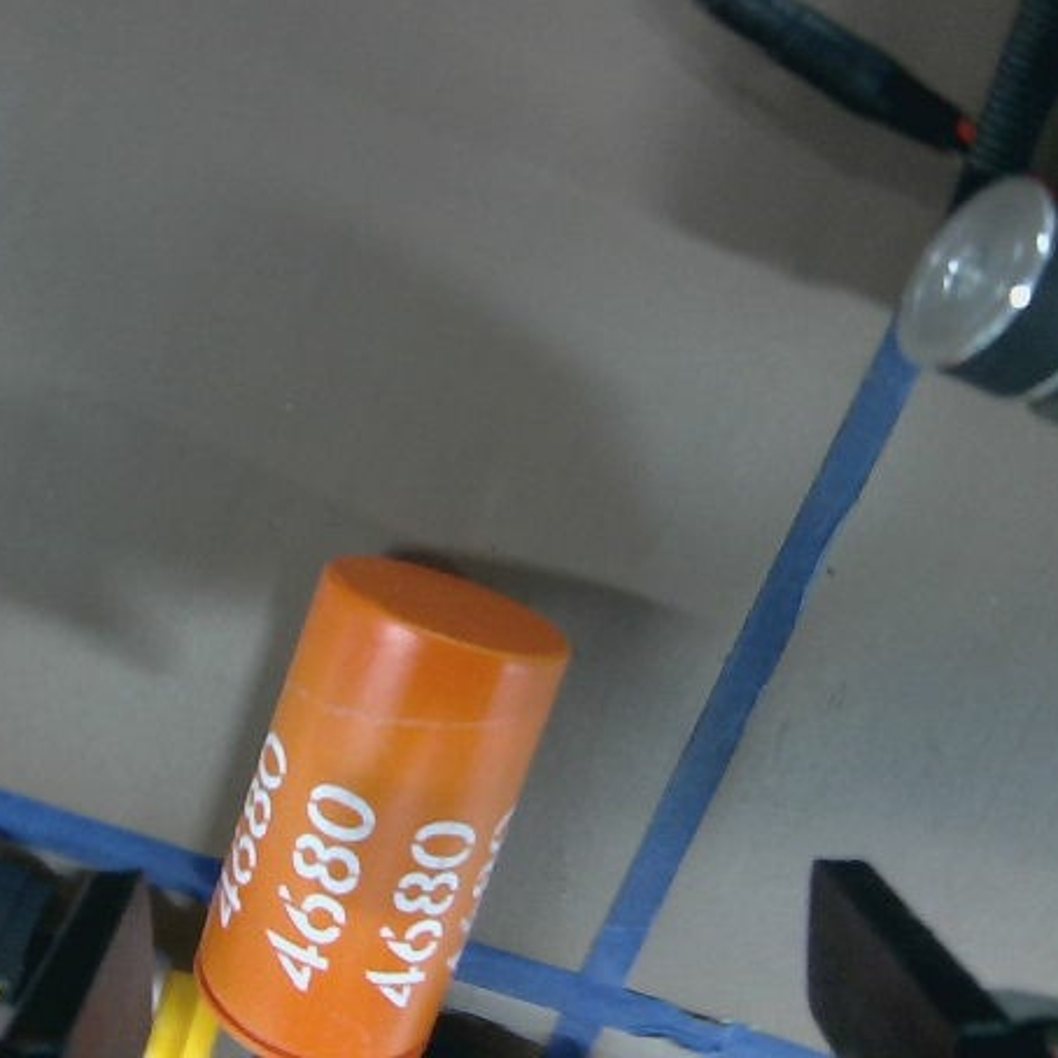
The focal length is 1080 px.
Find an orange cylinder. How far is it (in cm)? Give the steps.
Location: (422, 679)
Edges: (256, 781), (493, 863)
Size in pixels = √((493 - 256)² + (863 - 781)²) = 251 px
True size ≈ 4.5 cm
Depth = focal length · true size / size in pixels = 1080 · 4.5 / 251 = 19.4 cm
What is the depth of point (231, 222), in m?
0.199
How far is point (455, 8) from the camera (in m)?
0.194
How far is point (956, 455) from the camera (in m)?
0.214
